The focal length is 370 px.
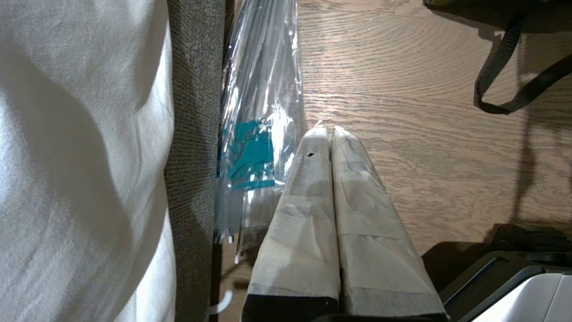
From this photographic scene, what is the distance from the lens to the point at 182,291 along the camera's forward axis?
38.5 centimetres

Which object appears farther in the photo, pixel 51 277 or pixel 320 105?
pixel 320 105

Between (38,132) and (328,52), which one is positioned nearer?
(38,132)

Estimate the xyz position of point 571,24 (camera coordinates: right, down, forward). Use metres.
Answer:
(0.453, -0.216, 0.565)

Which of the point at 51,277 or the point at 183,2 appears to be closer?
the point at 51,277

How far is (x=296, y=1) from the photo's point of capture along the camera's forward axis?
60.7 centimetres

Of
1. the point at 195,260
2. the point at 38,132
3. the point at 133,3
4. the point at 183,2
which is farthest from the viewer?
the point at 195,260

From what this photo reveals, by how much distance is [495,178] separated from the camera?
61.2 centimetres

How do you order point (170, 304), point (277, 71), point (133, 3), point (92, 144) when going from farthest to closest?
point (277, 71) → point (170, 304) → point (133, 3) → point (92, 144)

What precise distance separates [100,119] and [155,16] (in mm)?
92

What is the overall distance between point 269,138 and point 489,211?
39.6cm

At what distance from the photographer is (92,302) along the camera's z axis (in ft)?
0.696

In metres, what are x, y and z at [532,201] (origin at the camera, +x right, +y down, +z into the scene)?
(0.417, 0.069, 0.610)

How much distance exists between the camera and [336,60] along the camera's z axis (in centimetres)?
62.0

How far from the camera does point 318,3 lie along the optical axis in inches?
24.25

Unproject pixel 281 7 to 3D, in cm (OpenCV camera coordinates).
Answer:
(-0.6, -24.8, 59.3)

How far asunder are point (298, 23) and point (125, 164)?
47.0cm

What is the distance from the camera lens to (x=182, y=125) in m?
0.348

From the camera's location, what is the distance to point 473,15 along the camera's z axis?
0.583 metres

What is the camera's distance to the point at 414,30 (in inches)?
23.89

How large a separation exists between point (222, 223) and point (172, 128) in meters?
0.296

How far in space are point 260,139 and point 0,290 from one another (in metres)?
0.399

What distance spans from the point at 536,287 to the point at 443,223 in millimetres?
217
